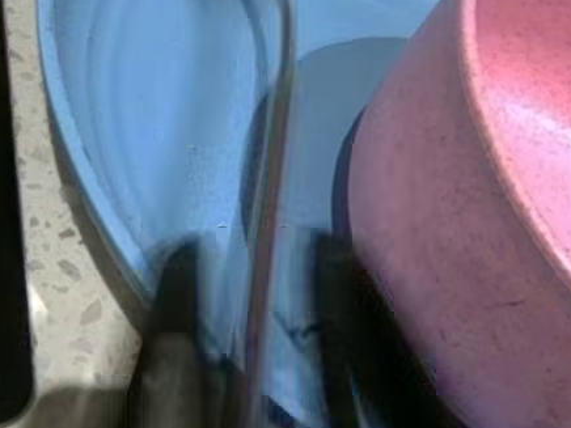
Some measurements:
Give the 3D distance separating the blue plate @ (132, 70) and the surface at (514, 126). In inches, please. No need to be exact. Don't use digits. four inches
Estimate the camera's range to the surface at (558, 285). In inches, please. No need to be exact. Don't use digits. five inches
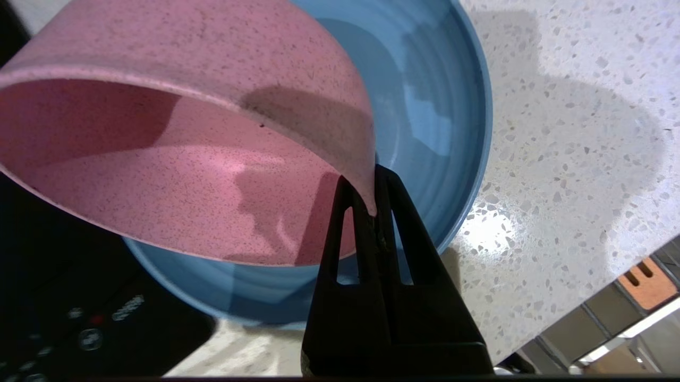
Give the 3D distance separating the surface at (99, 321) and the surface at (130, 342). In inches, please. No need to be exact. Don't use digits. one inch
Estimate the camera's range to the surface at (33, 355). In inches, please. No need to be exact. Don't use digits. nine inches
